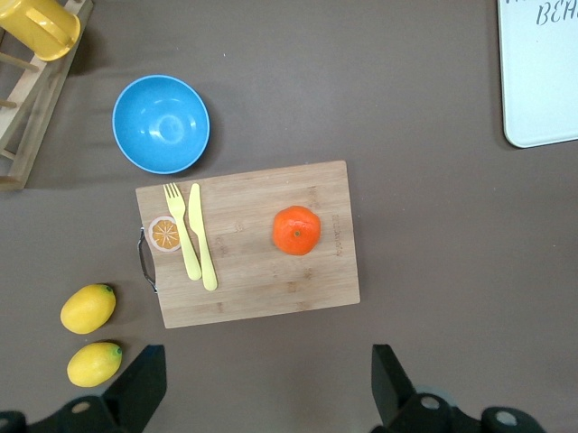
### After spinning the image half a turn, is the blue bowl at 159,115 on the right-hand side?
Yes

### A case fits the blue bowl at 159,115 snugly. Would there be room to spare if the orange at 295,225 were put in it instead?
Yes

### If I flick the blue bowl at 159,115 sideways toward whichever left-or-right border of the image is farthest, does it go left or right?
Right

